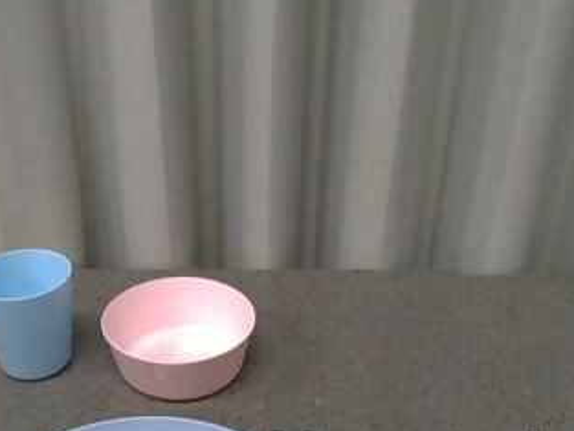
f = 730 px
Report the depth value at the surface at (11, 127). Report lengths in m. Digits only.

0.640

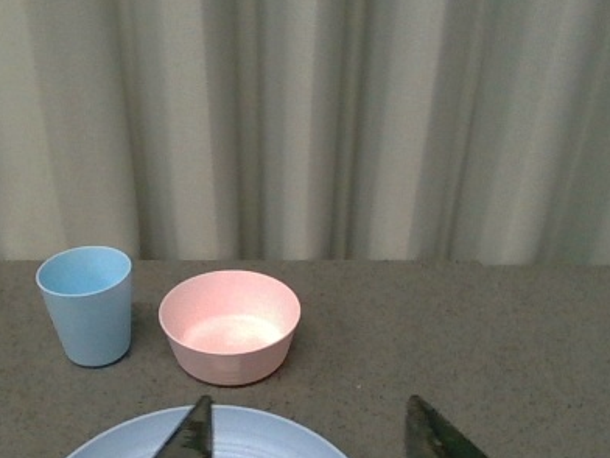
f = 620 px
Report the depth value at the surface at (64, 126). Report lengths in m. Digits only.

0.586

